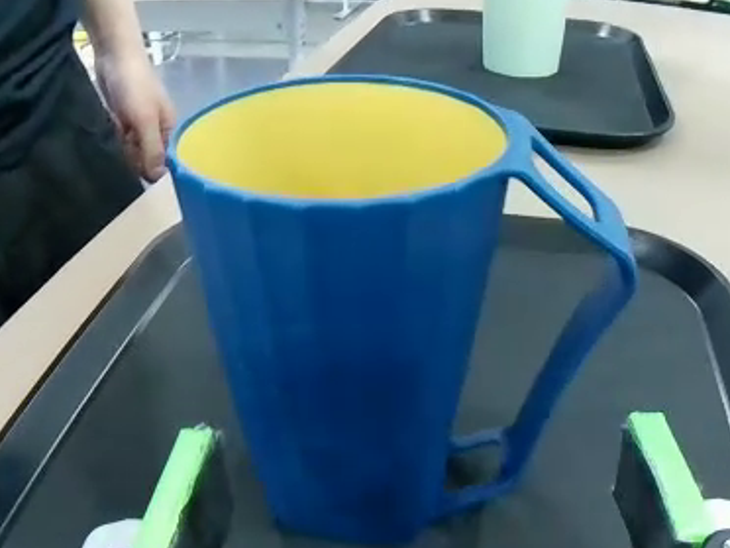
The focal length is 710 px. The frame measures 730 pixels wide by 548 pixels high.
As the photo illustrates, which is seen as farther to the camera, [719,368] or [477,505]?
[719,368]

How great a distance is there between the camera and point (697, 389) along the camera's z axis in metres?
0.24

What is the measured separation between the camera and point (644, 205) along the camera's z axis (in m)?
0.37

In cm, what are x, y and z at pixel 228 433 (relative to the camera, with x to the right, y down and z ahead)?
(-4.6, 5.4, 23.4)

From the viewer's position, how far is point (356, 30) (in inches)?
26.86

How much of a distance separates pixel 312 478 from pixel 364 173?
0.258ft

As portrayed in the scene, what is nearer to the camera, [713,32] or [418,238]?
[418,238]

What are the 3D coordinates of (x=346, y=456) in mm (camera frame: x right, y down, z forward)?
(-5, 43, 164)

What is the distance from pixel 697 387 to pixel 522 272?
0.10 metres

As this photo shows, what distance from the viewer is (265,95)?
172 millimetres

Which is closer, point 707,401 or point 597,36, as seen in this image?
point 707,401

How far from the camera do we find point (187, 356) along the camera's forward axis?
0.27 meters

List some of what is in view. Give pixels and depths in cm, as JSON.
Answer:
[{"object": "mug", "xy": [360, 307], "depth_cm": 13.3}]

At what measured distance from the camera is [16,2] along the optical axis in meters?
0.38

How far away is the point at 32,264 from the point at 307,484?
1.055 feet

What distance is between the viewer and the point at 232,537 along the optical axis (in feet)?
0.65

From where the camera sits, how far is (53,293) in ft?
1.01
